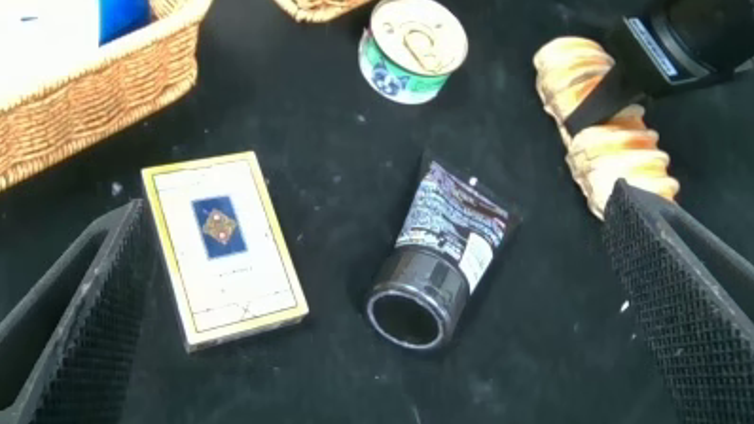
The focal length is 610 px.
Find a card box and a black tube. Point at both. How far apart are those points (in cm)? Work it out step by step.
Card box: at (224, 248), depth ≈ 31.1 cm
Black tube: at (440, 254), depth ≈ 31.4 cm
Difference across the image ≈ 11.0 cm
Depth difference = 31.4 − 31.1 = 0.3 cm
Total distance = √(difference across the image² + depth difference²) = √(11.0² + 0.3²) = 11.0 cm
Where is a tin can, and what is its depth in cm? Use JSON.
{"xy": [412, 46], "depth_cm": 37.7}
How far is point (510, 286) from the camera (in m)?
0.363
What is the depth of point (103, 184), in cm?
32.4
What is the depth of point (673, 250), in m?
0.103
